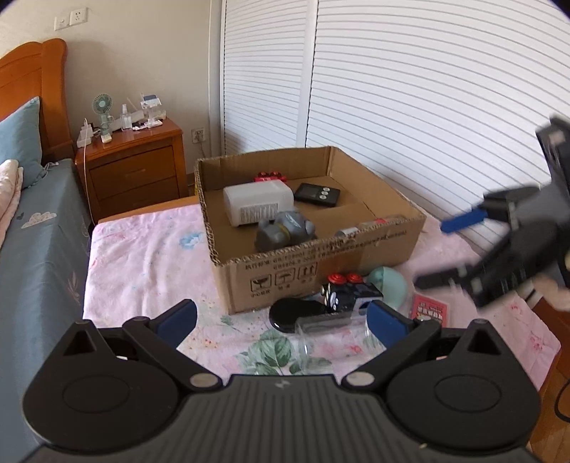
Input: From the viewpoint of this shot, is point x=267, y=180 under 0.2 metres away? Answer yes or no.
Output: no
Input: From the viewpoint of this shot, is point x=417, y=153 under 1 metre away? Answer yes or no.
Output: yes
Input: From the viewpoint of this shot, is point x=85, y=331 under 0.05 metres away? Answer yes or no.
Output: no
Input: From the viewpoint of this shot, is point x=451, y=368 under 0.1 metres away? Answer yes or no.
Output: yes
Input: From the viewpoint of this shot, is point x=361, y=342 under 0.3 metres away? Answer yes or no.
Output: yes
Input: From the viewpoint of this shot, is point x=265, y=290 under 0.5 metres away? Answer yes or no.
Output: yes
